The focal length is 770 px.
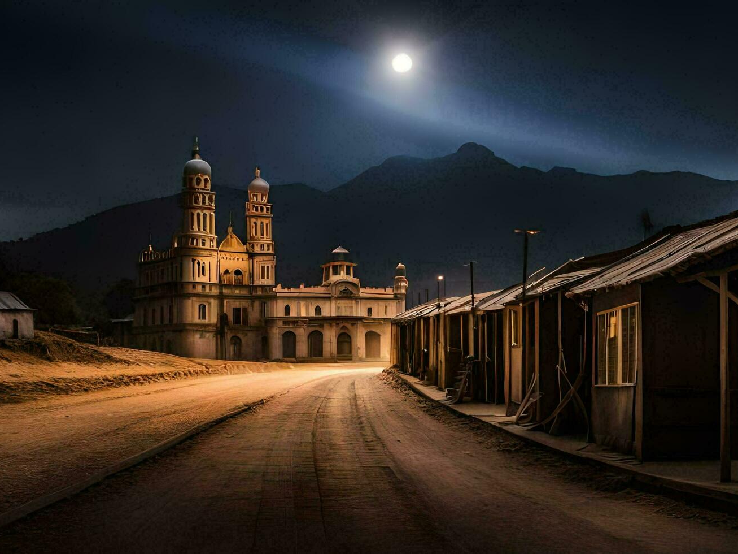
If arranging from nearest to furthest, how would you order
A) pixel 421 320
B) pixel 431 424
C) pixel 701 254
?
pixel 701 254
pixel 431 424
pixel 421 320

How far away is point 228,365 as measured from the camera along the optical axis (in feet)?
193

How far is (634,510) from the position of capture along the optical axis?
8.74 meters

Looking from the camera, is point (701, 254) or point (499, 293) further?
point (499, 293)

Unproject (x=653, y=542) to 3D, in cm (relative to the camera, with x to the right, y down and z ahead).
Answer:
(267, 248, 717)

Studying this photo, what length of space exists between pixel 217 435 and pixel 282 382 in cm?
2291

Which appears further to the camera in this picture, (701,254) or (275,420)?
(275,420)

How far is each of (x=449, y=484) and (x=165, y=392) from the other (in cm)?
2180

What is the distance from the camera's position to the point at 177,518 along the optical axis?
800cm

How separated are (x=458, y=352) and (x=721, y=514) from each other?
2053 cm

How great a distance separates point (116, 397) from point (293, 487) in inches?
752

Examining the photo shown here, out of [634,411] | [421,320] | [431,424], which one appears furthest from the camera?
[421,320]

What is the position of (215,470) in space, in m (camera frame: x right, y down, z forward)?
(-2.24, 2.82, 11.22)

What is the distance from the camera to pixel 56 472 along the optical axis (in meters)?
11.0

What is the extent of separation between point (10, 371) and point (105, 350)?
13.2 m

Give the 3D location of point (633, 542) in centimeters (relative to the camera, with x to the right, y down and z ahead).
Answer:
(247, 248, 716)

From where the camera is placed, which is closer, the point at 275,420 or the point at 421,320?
the point at 275,420

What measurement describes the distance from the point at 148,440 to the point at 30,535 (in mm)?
7202

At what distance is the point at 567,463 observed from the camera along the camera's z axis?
12.3 metres

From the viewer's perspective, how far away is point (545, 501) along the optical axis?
30.2 feet

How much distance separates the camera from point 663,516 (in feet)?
27.5

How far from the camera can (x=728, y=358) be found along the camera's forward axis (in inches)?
405

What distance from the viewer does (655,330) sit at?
11.6 m
